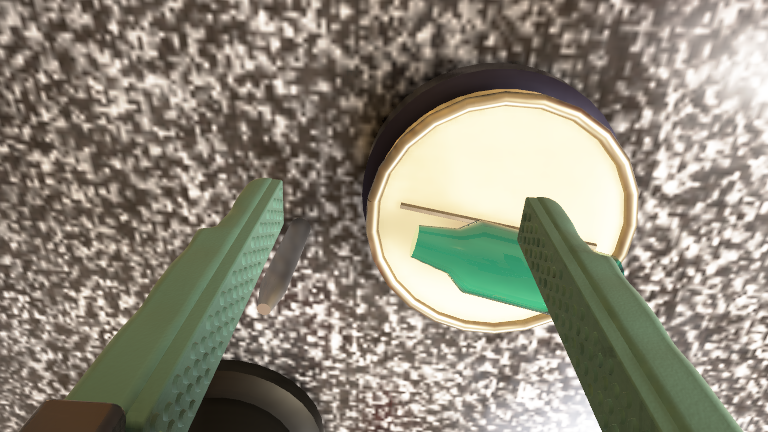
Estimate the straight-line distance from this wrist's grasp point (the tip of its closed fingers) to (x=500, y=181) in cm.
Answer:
6.3

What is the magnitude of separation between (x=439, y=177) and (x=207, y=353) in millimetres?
135

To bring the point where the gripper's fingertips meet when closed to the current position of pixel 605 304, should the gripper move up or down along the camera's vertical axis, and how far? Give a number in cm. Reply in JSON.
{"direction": "down", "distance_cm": 2.2}

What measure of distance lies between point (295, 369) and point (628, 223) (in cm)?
22.1

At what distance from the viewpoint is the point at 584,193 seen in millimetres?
212

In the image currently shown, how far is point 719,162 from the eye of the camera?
24.8 centimetres

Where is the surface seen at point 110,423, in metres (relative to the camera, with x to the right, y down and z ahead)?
(-0.040, 0.030, 0.071)

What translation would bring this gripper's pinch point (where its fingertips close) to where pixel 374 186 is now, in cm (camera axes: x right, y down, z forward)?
(-1.0, -1.1, 4.6)

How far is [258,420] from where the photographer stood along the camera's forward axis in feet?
1.009

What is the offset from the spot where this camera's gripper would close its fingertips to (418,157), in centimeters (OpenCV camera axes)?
(0.8, -2.3, 4.1)

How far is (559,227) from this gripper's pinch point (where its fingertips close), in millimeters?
51

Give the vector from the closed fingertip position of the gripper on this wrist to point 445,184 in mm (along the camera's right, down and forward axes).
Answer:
(20, -12, 46)

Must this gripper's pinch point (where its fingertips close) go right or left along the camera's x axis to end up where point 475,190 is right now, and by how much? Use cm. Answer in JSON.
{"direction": "right", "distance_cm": 3.3}

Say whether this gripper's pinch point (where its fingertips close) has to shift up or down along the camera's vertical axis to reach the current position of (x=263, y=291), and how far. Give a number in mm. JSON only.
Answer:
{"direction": "down", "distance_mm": 35}

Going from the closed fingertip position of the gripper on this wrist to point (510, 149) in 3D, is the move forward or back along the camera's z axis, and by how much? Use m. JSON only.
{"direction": "forward", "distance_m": 0.037}

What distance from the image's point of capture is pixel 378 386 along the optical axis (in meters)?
0.327

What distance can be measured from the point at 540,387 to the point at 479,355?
48 millimetres

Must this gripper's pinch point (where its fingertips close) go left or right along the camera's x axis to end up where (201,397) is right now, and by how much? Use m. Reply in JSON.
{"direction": "left", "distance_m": 0.043}

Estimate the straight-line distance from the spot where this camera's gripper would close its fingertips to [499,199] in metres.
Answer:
0.065

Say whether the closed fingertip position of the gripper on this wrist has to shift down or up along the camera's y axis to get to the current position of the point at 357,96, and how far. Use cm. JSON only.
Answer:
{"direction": "up", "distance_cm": 5.7}
